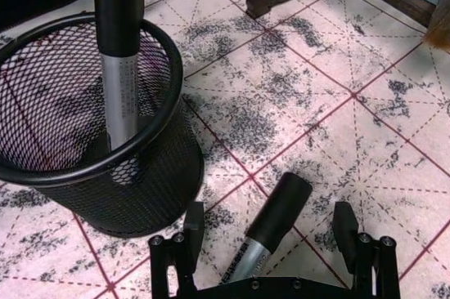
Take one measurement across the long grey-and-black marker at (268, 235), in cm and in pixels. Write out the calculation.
Real size ≈ 1.8 cm
Edges: (251, 224), (279, 242)
Size in pixels = sqrt((279 - 251)^2 + (242 - 224)^2) = 33 px
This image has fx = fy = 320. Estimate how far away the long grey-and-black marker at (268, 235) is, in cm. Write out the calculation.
Depth = focal length * real size / size in pixels = 320 * 1.8 / 33 = 17.5 cm
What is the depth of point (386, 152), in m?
0.218
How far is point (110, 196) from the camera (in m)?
0.138
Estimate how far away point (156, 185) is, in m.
0.154
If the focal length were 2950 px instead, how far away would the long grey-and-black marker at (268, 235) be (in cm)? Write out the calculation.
Depth = focal length * real size / size in pixels = 2950 * 1.8 / 33 = 160.9 cm
